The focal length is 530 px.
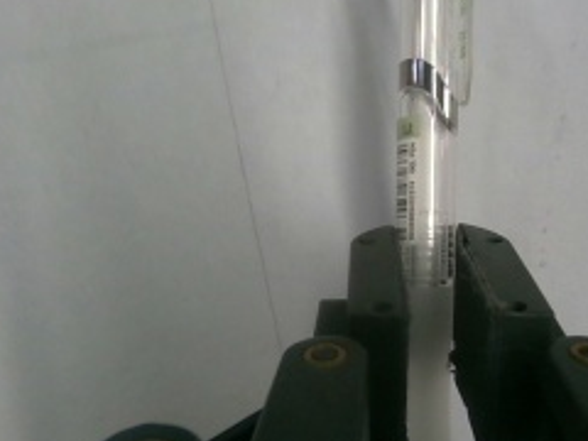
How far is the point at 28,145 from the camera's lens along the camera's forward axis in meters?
0.149

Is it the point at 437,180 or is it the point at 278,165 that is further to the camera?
the point at 278,165

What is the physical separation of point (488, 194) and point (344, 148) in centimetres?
4.1

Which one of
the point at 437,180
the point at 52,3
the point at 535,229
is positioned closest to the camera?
the point at 437,180

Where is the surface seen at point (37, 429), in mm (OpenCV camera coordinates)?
(-60, 50, 136)

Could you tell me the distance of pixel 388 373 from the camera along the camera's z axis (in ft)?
0.234

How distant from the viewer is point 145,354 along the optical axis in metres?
0.137

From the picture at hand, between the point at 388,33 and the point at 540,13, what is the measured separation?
0.044 m

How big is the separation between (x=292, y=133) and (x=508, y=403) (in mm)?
94

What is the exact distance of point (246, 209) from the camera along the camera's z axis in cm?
14.2

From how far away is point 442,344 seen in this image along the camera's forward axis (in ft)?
0.282

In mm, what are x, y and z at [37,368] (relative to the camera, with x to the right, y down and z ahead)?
(-61, 36, 139)

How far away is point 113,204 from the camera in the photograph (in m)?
0.144

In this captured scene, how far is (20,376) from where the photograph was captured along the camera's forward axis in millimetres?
139

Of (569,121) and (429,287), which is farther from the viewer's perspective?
(569,121)

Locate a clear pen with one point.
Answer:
(425, 231)

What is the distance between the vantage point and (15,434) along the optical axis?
0.137 metres
